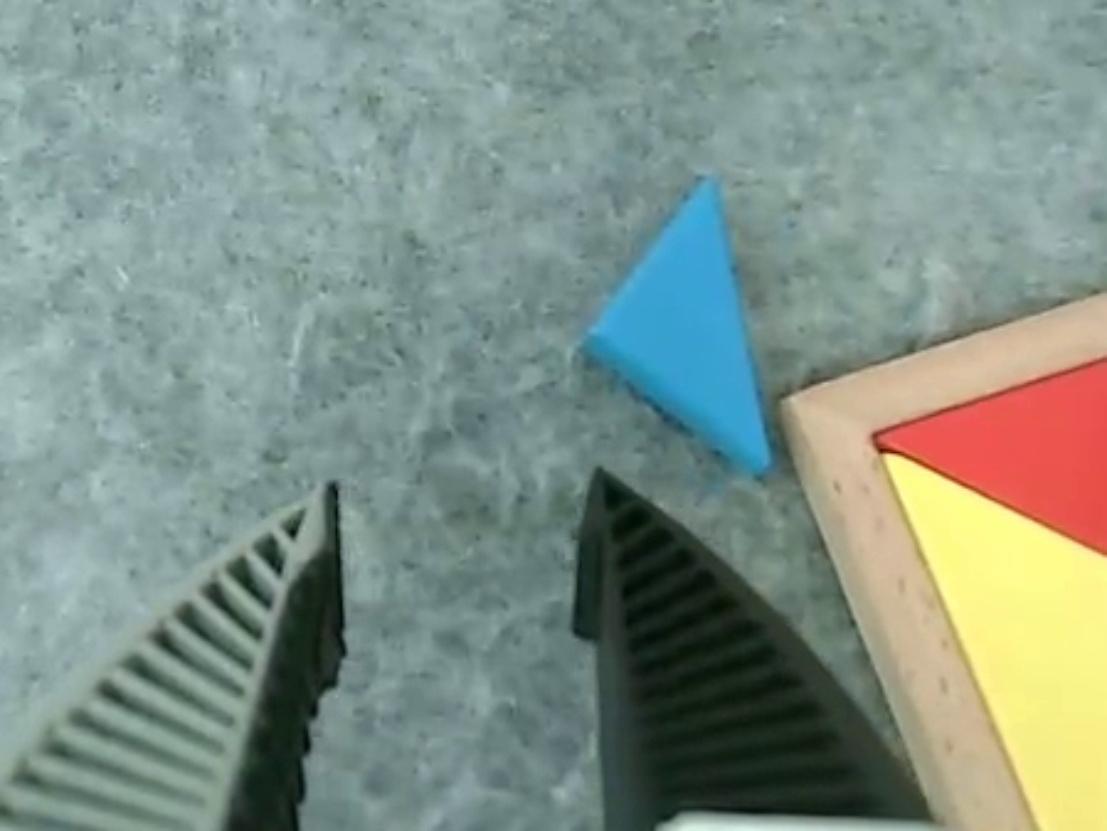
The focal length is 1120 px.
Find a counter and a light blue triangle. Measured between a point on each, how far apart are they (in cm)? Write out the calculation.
Counter: pixel (45, 136), depth ≈ 16.9 cm
Light blue triangle: pixel (681, 319), depth ≈ 16.4 cm
Gap in the image plane ≈ 9.9 cm
Depth gap = 16.9 - 16.4 = 0.5 cm
Distance = √(gap in the image plane² + depth gap²) = √(9.9² + 0.5²) = 9.9 cm
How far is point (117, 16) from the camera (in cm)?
17.7
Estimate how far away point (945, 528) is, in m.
0.160
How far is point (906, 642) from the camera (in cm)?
15.6
